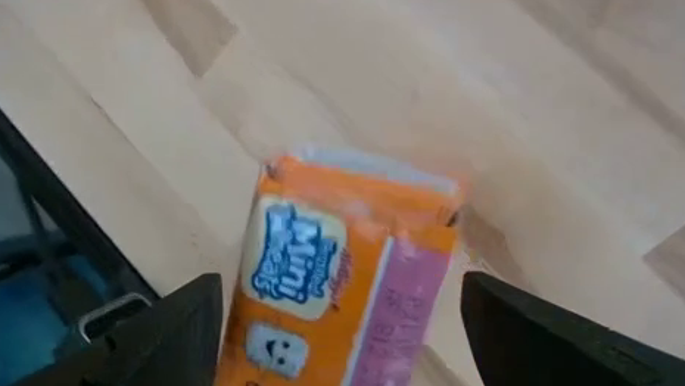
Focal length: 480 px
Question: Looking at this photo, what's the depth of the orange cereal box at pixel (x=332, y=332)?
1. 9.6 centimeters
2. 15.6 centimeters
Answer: 1

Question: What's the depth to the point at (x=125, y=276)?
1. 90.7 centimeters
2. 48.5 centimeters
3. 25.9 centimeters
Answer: 3

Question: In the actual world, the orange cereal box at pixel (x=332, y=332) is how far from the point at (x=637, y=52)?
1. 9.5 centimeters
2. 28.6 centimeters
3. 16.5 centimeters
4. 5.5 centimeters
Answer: 3

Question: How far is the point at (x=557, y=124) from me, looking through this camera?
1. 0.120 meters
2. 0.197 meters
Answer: 2

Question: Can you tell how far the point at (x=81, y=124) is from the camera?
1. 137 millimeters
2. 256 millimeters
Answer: 2

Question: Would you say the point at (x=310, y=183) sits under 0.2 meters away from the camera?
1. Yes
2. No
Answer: 1

